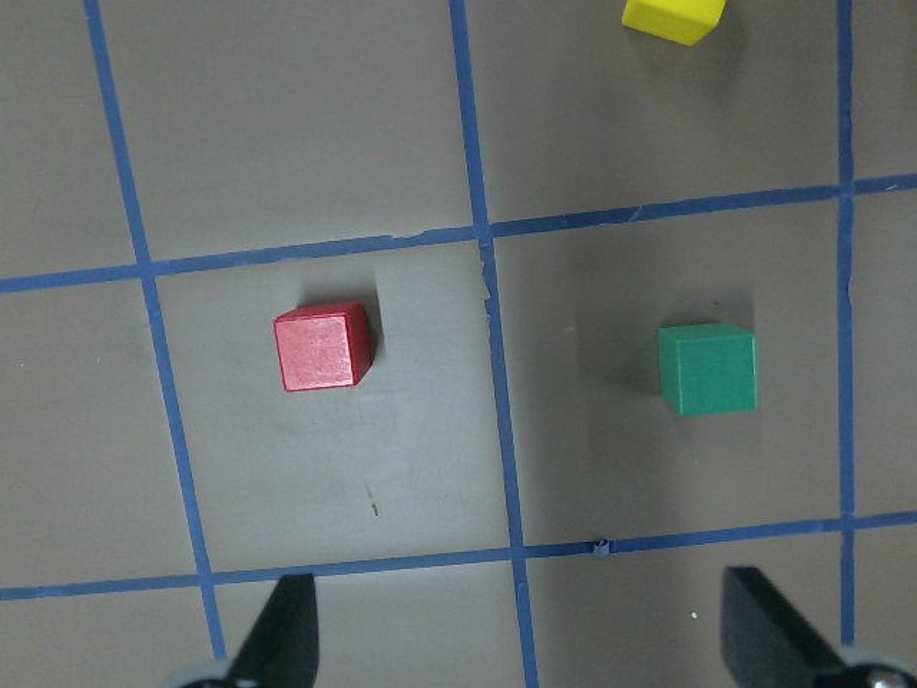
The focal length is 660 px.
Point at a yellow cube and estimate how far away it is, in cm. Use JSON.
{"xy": [682, 22], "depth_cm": 38.9}
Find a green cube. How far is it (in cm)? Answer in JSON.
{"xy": [708, 369], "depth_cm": 41.8}
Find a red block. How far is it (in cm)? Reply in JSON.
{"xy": [323, 340], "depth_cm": 41.8}
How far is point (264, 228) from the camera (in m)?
0.46
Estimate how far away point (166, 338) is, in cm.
47.6
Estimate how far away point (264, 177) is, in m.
0.45
